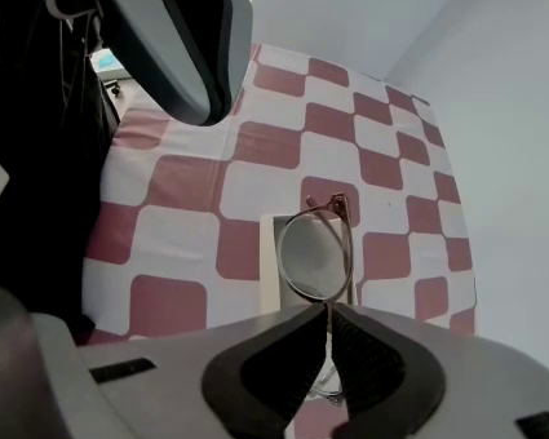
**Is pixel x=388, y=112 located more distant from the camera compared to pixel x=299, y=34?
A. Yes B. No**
B

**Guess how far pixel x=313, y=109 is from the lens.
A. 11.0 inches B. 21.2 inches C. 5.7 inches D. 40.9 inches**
A

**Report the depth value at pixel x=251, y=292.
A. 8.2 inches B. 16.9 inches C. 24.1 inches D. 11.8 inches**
A

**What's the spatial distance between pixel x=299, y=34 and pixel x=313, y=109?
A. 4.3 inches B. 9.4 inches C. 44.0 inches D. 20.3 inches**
C

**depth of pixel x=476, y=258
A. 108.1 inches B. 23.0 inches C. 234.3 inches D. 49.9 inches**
B

